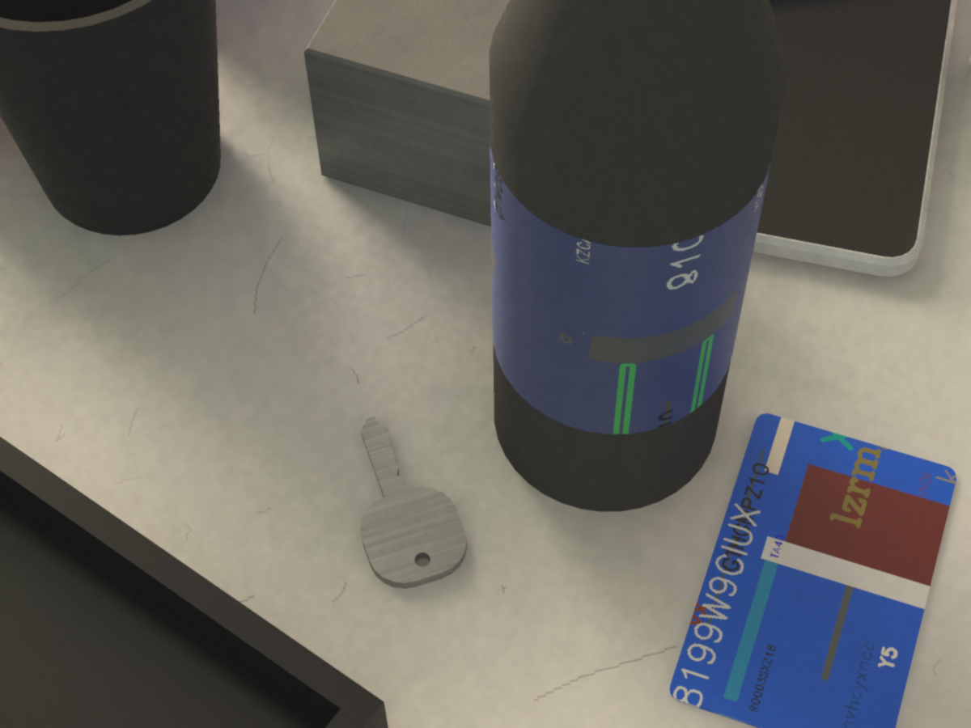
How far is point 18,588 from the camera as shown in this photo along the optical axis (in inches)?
17.15

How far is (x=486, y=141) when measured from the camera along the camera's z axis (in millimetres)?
467

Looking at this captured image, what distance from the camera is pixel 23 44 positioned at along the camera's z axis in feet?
1.370

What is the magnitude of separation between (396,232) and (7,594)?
14.9 centimetres

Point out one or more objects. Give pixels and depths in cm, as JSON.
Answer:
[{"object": "key", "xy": [407, 522], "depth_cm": 44.4}]

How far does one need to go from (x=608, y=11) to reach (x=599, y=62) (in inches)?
0.41

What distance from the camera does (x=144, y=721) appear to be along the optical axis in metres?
0.416

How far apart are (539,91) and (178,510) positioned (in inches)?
6.87

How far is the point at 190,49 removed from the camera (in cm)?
44.7

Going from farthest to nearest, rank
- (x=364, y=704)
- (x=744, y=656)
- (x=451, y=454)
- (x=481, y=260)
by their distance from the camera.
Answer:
1. (x=481, y=260)
2. (x=451, y=454)
3. (x=744, y=656)
4. (x=364, y=704)

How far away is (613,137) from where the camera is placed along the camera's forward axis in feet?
1.077

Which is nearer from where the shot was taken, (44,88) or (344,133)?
(44,88)

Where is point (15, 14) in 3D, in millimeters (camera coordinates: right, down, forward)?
(-130, -97, 480)

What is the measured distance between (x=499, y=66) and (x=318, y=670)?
0.489ft

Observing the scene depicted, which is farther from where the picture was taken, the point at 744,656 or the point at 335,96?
the point at 335,96

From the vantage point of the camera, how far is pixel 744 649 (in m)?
0.427

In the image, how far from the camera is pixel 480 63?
1.511ft

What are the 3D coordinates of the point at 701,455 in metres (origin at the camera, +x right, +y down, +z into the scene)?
(0.056, 0.024, 0.448)
